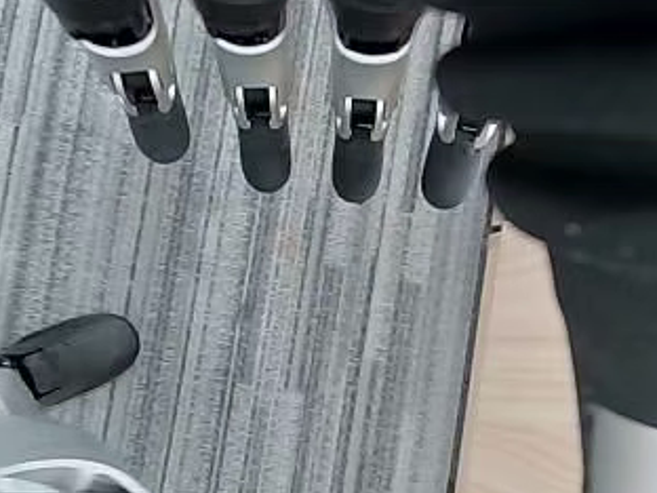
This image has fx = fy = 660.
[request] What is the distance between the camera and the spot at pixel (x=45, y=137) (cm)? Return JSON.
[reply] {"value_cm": 60.2}
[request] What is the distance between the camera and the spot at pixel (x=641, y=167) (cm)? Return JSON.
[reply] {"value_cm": 5.5}
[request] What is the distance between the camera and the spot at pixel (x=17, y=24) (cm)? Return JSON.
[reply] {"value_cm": 60.5}
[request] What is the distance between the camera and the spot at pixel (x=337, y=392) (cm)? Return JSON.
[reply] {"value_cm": 69.4}
